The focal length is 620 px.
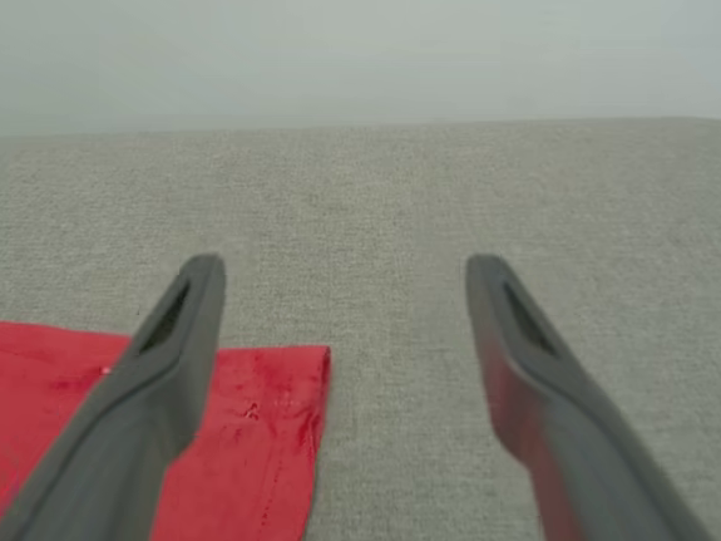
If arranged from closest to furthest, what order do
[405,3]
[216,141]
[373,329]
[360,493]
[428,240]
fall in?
[360,493] < [373,329] < [428,240] < [216,141] < [405,3]

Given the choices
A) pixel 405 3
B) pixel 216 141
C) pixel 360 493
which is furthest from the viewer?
pixel 405 3

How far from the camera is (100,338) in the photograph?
9.79 inches

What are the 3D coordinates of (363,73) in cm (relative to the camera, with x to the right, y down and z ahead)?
(0.2, -17.9, 54.8)

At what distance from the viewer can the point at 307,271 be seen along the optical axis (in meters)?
0.289

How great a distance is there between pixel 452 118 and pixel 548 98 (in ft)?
0.293

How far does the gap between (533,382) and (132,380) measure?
0.052 meters

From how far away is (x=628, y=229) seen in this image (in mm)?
317

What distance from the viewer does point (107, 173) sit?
37.0cm

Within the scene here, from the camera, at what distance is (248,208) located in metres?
0.331

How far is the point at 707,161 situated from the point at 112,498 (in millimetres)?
401

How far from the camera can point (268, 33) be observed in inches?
20.55

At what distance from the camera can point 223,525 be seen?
0.201 metres

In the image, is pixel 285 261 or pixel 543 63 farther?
pixel 543 63

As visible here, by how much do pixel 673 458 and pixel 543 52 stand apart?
0.412 metres

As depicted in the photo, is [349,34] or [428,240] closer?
[428,240]

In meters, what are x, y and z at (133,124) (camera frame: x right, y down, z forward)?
(-0.218, -0.141, 0.576)

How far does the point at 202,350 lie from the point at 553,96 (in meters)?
0.543

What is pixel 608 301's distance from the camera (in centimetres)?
27.6

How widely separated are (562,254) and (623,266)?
28mm

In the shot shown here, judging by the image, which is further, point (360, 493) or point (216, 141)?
point (216, 141)

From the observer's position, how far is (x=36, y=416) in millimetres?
228

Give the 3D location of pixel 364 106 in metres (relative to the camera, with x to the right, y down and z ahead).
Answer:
(0.003, -0.155, 0.568)
